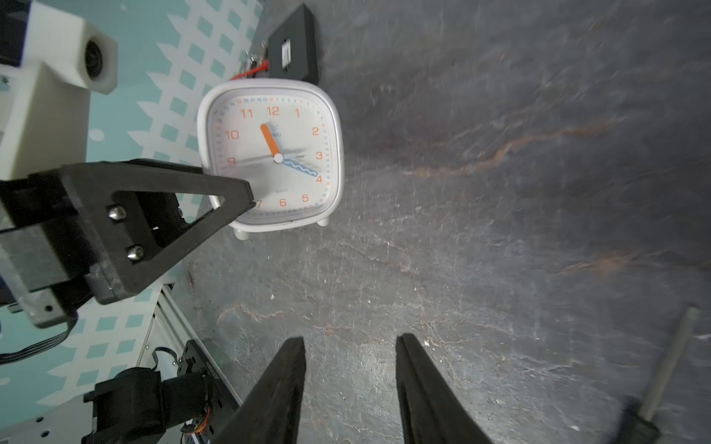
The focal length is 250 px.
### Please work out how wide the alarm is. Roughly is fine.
10 centimetres

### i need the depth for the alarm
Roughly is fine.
19 centimetres

